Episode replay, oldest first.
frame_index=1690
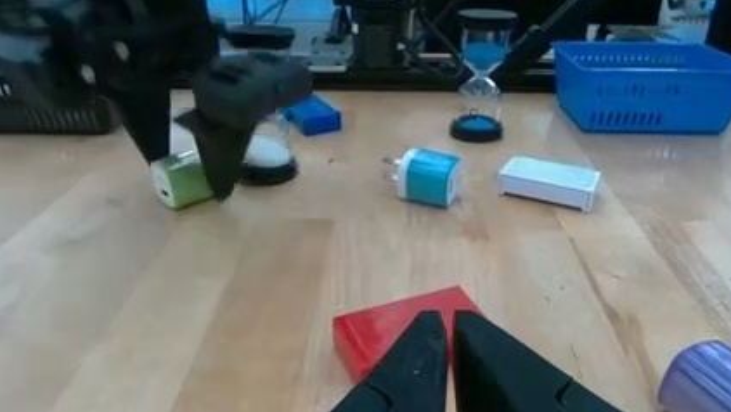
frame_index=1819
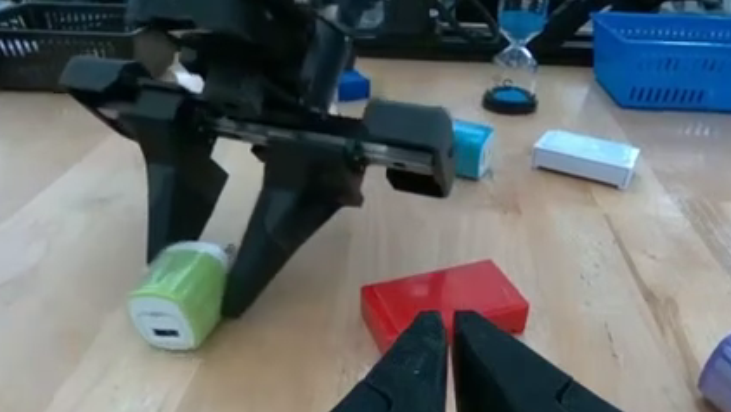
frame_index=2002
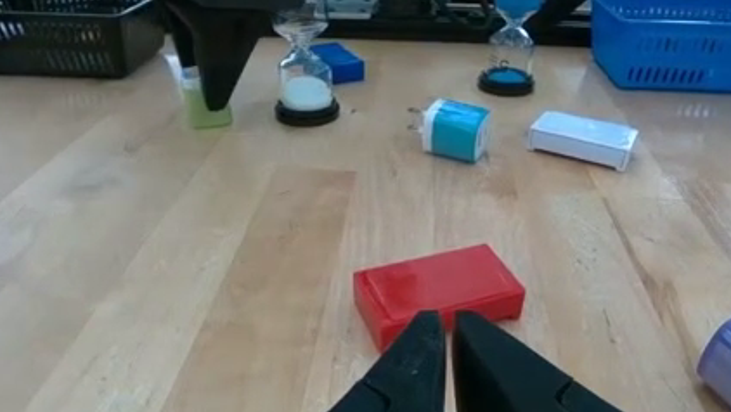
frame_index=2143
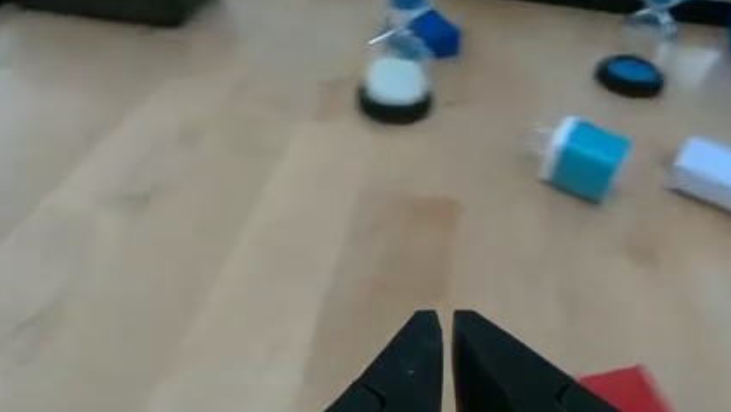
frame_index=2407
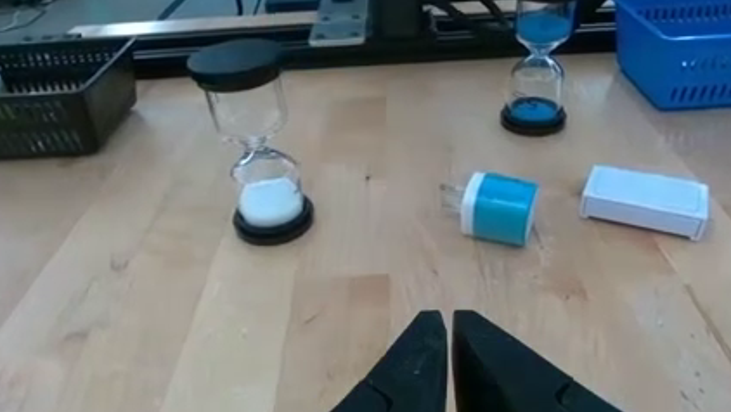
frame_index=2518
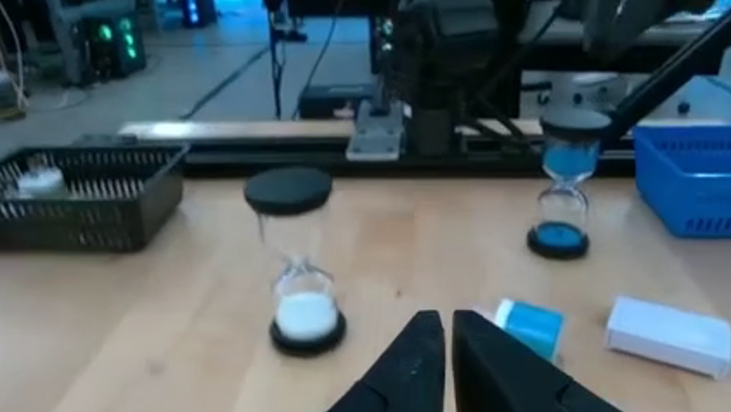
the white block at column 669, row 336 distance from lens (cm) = 29.2
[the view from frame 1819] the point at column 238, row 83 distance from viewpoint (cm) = 23.7
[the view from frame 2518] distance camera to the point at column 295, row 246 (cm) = 30.0
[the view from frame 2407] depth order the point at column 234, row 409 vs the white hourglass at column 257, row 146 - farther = white hourglass at column 257, row 146
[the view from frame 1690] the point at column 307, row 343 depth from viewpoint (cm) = 24.9
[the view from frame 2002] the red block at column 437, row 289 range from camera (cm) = 21.8
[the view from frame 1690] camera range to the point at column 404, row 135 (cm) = 47.9
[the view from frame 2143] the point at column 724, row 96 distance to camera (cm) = 36.6
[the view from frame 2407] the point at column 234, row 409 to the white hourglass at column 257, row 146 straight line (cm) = 13.2
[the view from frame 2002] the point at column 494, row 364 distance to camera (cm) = 7.9
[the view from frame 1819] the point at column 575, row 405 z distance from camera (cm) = 6.5
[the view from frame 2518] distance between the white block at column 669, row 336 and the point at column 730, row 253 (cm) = 14.6
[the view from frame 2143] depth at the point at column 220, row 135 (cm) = 30.8
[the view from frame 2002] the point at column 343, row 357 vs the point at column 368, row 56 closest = point at column 343, row 357
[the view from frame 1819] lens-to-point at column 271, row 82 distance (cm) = 23.7
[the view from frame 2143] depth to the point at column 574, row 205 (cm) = 27.3
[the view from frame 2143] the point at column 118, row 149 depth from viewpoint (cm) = 29.5
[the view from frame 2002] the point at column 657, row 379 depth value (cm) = 19.7
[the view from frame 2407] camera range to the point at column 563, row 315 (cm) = 24.8
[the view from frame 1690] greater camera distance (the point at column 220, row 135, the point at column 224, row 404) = point at column 220, row 135
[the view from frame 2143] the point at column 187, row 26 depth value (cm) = 41.1
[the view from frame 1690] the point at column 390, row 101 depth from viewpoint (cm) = 56.6
